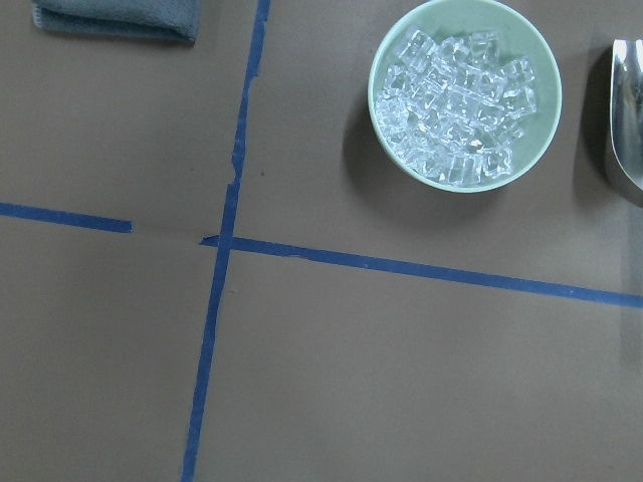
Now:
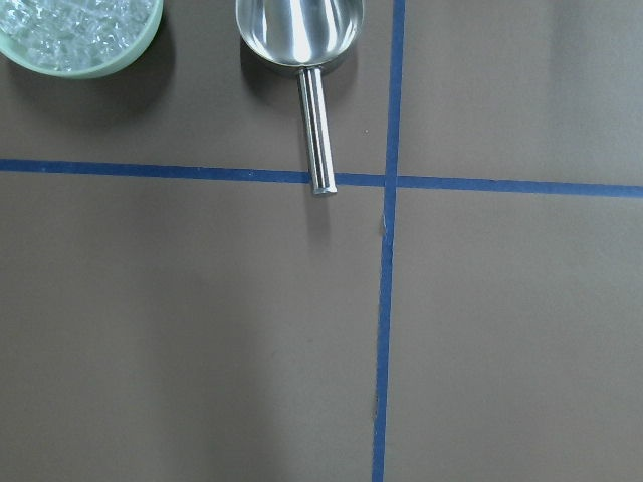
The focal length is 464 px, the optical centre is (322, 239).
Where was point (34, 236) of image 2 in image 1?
[349, 334]
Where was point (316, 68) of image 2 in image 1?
out of view
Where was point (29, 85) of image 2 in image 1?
[363, 178]
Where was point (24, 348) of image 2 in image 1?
[324, 450]
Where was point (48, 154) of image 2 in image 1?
[374, 250]
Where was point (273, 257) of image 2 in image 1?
[585, 378]
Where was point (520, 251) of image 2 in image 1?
out of view
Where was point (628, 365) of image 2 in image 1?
out of view
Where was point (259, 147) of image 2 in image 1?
[583, 265]
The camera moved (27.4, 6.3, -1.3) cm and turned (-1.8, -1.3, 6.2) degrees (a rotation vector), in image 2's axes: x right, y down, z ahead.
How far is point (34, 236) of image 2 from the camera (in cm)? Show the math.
In image 1: (349, 334)
Lens distortion: small
Corrected for the turn = (349, 334) rotated by (1.8, 1.3, -6.2) degrees = (369, 315)
Disparity in x = 369 - 34 = 335 px
Pixels from centre = 369 - 322 = 47 px
Depth = (focal length * move right - pixels from centre * move ahead) / disparity = (464 * 27.4 - 47 * (-1.3)) / 335 = (12713.6 - (-61.1)) / 335 = 12774.7 / 335 = 38.1 cm
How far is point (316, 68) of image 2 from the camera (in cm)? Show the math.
In image 1: out of view, so can't triangulate
Estimated depth: about 34.3 cm
